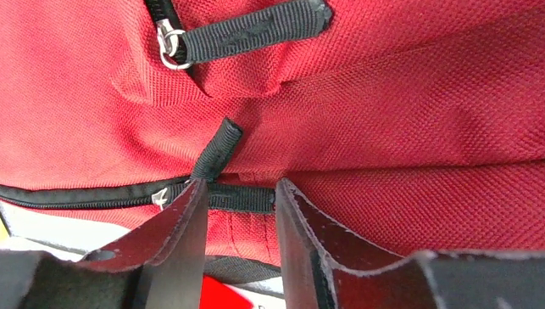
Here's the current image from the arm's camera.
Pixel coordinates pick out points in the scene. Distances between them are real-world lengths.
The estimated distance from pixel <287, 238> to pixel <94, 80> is 0.119 metres.
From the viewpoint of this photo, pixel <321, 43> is 0.097 metres away.
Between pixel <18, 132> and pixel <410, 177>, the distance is 0.177 metres.
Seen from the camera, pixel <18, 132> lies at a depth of 0.171 metres.
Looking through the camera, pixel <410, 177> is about 0.110 metres away.
